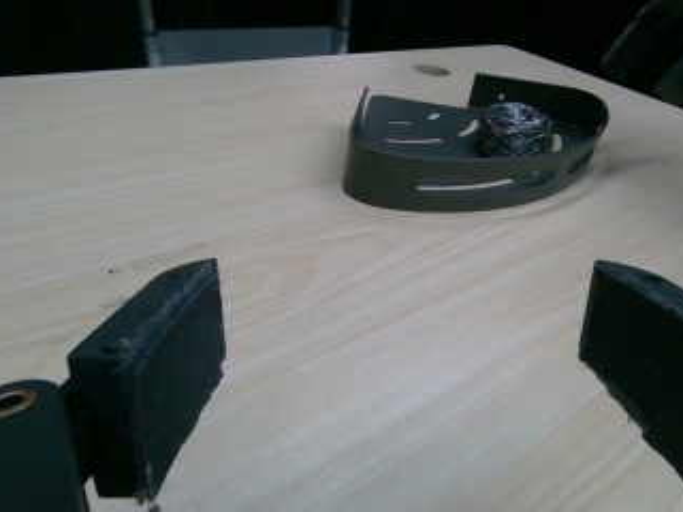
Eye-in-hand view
[INFO] closer: the spot at pixel (536, 141) or the spot at pixel (425, 118): The spot at pixel (536, 141)
[INFO] sensor-to-spot at pixel (321, 485) distance: 17.0 cm
[INFO] range to the spot at pixel (154, 188): 31.4 cm
[INFO] camera depth of the spot at pixel (427, 387): 20.8 cm
[INFO] the spot at pixel (389, 314) camera distance: 24.2 cm
[INFO] measured distance the spot at pixel (425, 118) to the spot at pixel (255, 90): 17.3 cm
[INFO] depth reading for the spot at pixel (255, 90): 47.0 cm
